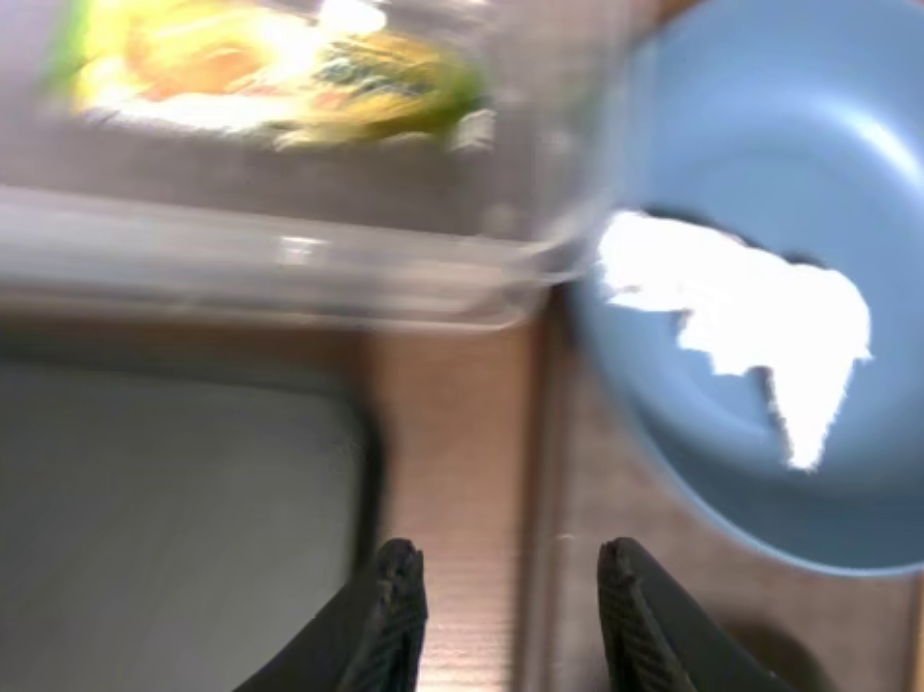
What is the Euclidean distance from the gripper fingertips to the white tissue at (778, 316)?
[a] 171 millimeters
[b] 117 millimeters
a
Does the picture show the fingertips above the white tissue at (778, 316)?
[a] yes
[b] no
b
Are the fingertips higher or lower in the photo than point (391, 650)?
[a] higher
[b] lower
a
